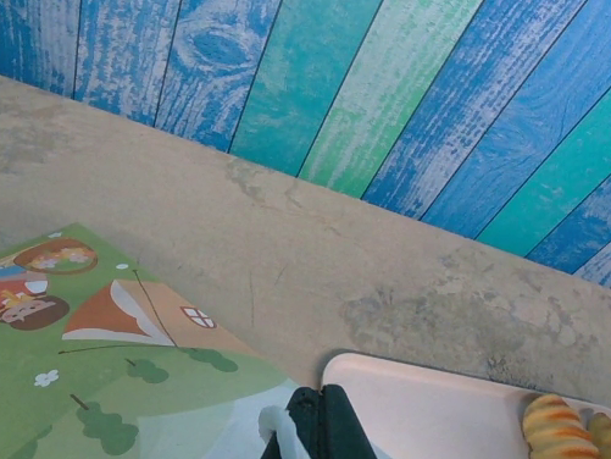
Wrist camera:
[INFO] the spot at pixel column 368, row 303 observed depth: 20.2 in
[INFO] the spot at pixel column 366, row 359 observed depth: 17.7 in
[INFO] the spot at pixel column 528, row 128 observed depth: 22.9 in
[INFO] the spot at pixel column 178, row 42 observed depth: 20.7 in
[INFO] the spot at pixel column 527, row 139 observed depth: 23.3 in
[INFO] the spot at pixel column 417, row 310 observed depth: 21.0 in
